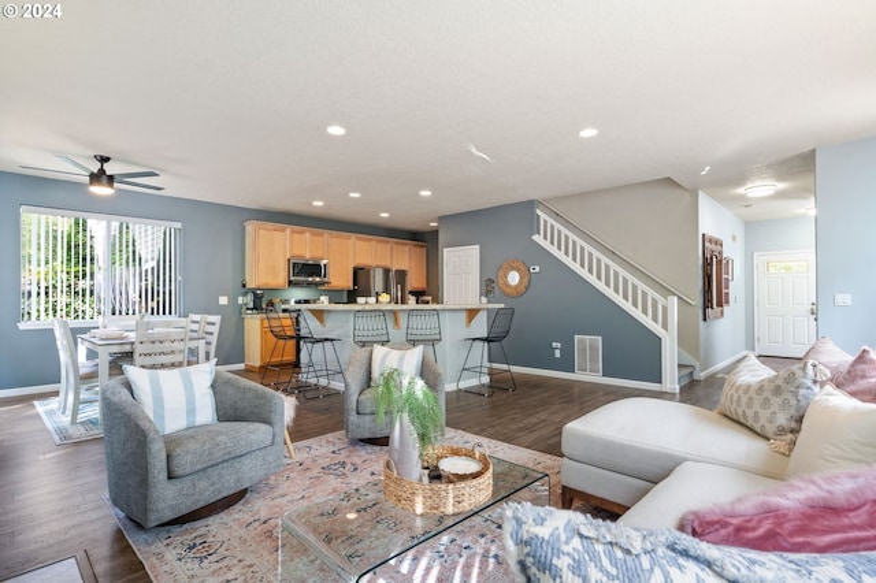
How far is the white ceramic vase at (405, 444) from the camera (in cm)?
183.8
